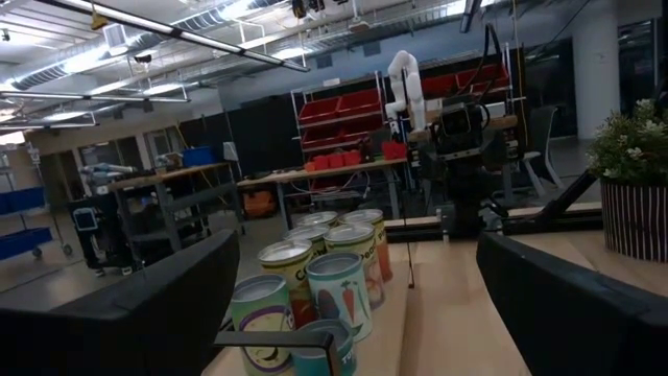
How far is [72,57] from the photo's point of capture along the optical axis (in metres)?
4.234

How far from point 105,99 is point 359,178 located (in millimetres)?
4157

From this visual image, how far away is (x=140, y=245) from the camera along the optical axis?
12.881 feet

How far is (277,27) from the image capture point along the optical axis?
186.55 inches

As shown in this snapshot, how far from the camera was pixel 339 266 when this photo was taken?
39.2 centimetres

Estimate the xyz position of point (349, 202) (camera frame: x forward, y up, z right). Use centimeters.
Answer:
(424.8, -14.0, 15.8)

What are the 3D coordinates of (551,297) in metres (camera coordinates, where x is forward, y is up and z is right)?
(0.077, -0.025, 0.050)

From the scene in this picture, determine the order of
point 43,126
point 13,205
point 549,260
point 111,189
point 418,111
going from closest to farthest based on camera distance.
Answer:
1. point 549,260
2. point 418,111
3. point 111,189
4. point 13,205
5. point 43,126

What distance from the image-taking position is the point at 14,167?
14.872 feet

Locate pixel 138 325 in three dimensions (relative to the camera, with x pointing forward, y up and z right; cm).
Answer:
(5.8, -2.3, -3.4)

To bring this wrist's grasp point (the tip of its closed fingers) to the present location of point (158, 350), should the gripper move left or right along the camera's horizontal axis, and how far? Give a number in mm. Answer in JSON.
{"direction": "left", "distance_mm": 44}

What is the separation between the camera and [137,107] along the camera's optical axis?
5190 mm

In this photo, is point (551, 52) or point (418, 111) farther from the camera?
point (551, 52)

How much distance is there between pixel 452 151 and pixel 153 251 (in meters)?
4.249

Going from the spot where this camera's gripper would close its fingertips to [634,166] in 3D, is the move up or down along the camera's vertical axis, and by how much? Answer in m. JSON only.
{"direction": "up", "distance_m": 0.055}

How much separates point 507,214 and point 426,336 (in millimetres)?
452

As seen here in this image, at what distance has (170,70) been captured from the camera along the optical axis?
513.7 centimetres

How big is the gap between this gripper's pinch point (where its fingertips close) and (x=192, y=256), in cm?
5.3

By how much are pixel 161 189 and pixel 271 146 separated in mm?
1682

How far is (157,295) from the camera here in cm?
6.4

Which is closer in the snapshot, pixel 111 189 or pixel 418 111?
pixel 418 111

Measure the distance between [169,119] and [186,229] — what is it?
2.028 m

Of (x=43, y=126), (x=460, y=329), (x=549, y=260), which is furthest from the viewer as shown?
(x=43, y=126)

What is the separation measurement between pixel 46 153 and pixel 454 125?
242.22 inches

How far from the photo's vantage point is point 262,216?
5.399 m

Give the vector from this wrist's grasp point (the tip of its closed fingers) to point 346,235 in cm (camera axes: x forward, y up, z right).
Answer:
(31.7, -3.7, 0.2)

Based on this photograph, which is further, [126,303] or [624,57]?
[624,57]
